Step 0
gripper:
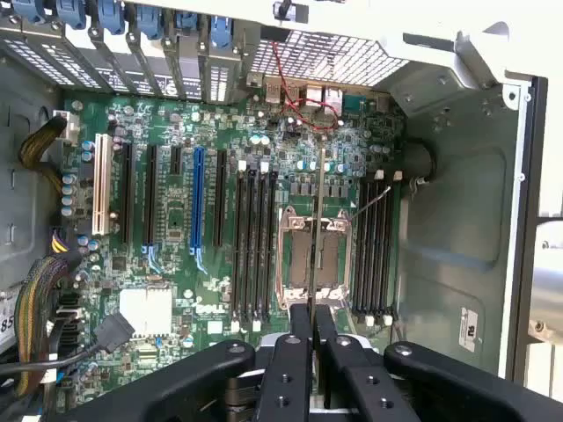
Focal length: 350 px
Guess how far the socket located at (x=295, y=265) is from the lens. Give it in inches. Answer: 13.5in
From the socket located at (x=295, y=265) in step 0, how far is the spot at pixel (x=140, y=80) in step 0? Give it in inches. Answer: 8.4in
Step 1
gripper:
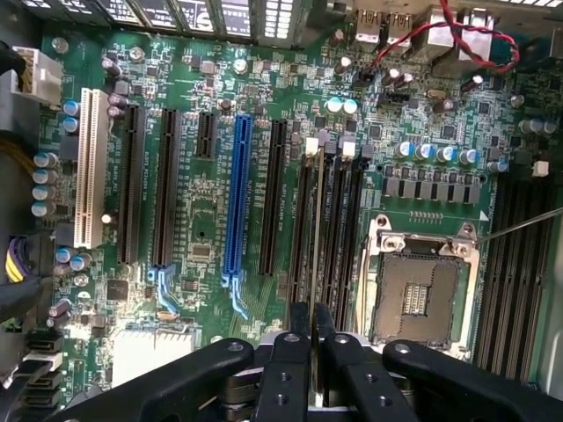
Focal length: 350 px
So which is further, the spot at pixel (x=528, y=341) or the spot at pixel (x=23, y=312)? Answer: the spot at pixel (x=528, y=341)
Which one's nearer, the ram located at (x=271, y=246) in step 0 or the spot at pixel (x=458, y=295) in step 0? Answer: the spot at pixel (x=458, y=295) in step 0
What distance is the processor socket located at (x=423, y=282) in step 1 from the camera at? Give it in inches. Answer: 8.5in
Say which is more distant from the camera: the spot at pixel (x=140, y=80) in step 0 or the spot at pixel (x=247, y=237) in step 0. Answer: the spot at pixel (x=247, y=237) in step 0
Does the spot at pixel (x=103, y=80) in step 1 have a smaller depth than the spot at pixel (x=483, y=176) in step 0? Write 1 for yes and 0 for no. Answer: 1
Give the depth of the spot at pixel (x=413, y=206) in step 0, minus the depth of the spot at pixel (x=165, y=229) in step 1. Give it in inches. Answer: 6.1in
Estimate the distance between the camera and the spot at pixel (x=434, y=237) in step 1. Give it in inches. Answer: 8.3in
